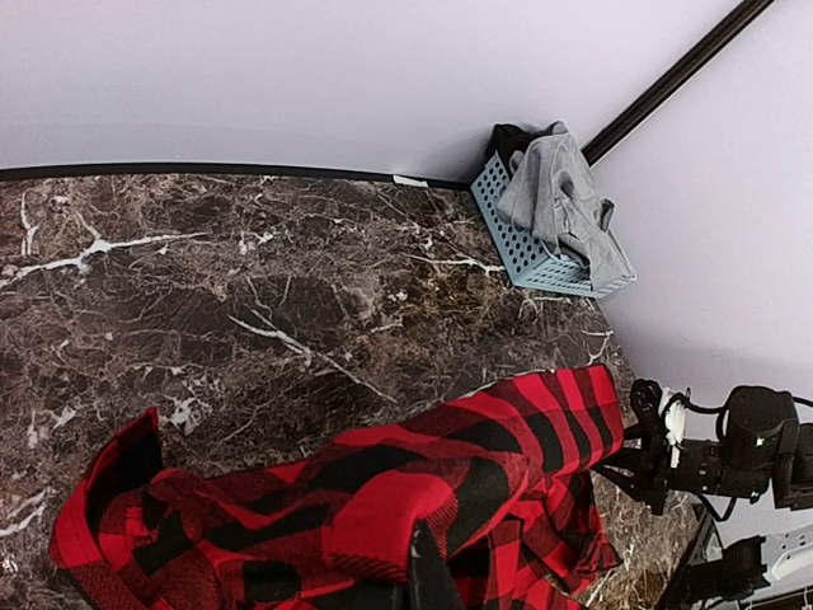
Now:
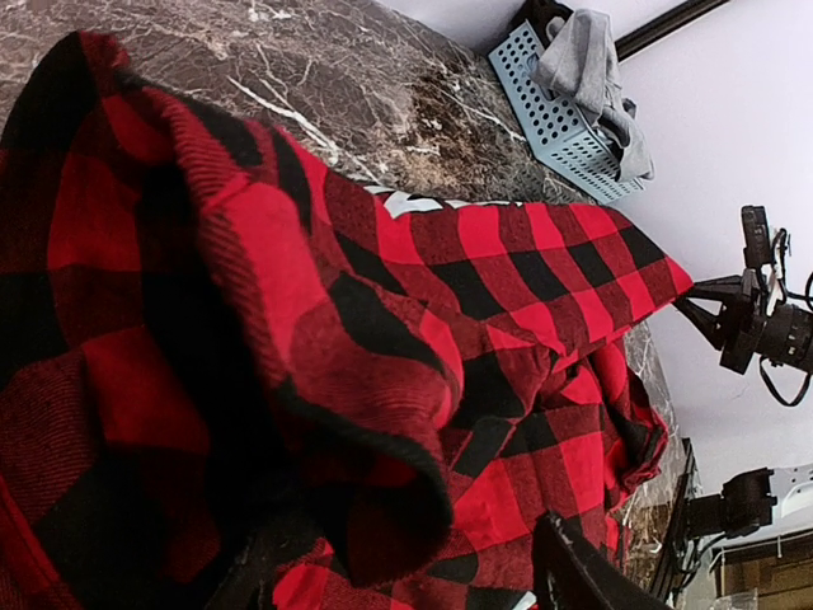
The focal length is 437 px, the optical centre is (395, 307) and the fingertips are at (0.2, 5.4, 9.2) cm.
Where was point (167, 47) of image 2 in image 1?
[184, 301]
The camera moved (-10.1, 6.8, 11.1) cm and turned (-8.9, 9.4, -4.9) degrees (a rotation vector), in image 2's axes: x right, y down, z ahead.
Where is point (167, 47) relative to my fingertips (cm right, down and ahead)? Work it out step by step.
Match in image 1: (184, 301)
Lens distortion: too large to triangulate
Depth by eye ~ 18.3 cm
Right of the camera ~ -12.3 cm
Down from the camera ~ -13.9 cm
From the fingertips = (right, down, depth) - fingertips = (-12.3, -13.9, 18.3) - (0.2, 5.4, 9.2) = (-12.5, -19.3, 9.1) cm
Between the fingers? no
